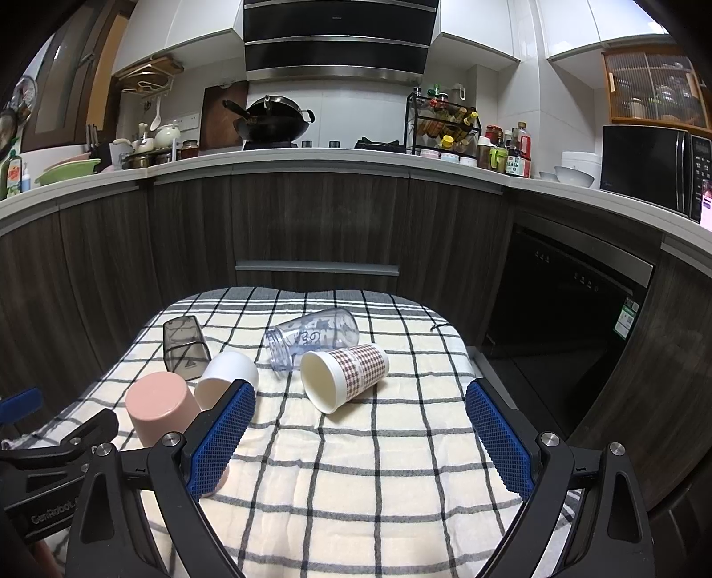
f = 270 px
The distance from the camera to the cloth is 21 cm.
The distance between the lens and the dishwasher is 59 cm.
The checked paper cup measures 6 cm across.
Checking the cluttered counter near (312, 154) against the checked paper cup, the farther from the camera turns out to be the cluttered counter.
